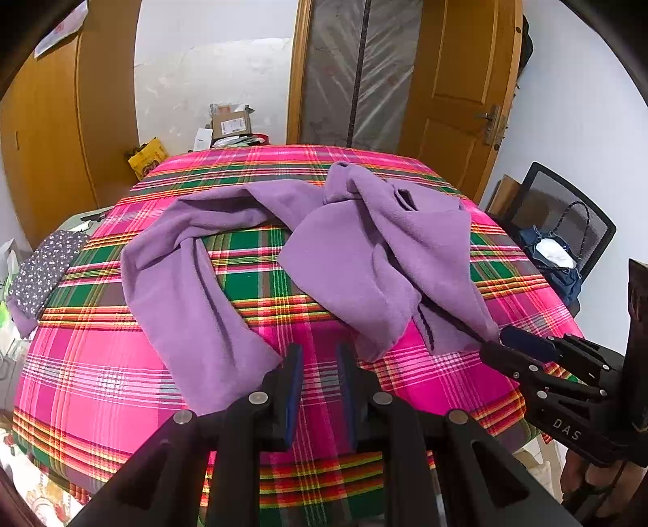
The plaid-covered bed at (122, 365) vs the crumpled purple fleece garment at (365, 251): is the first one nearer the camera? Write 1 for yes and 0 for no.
1
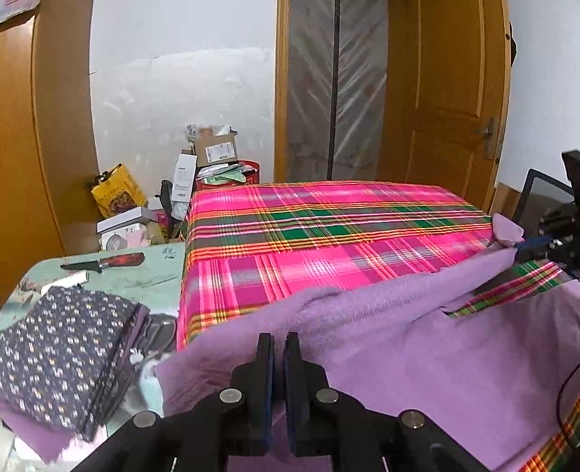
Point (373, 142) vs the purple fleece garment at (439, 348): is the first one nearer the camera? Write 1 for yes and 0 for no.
0
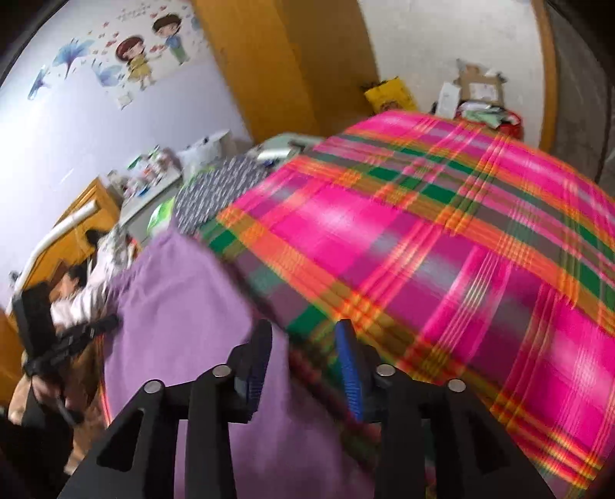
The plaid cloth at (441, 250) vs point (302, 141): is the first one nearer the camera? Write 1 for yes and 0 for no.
1
